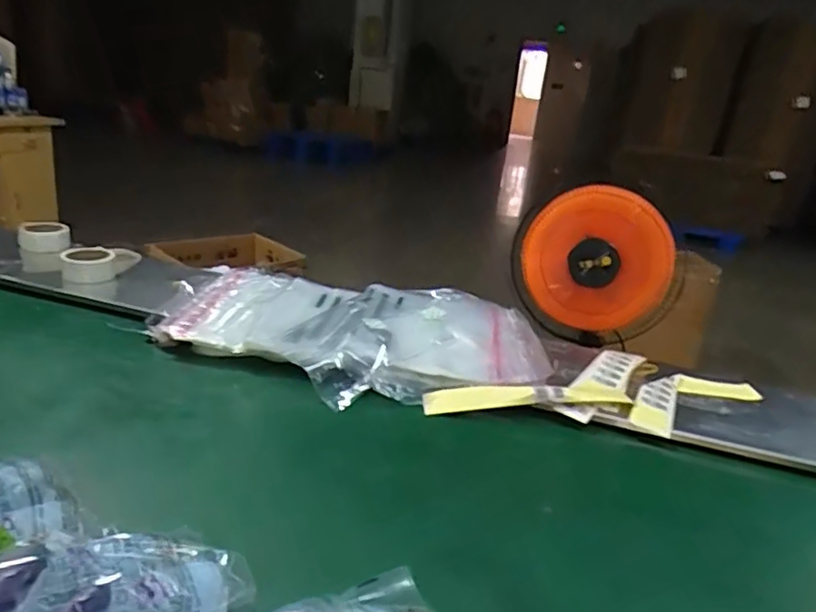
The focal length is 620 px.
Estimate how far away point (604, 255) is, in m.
1.181
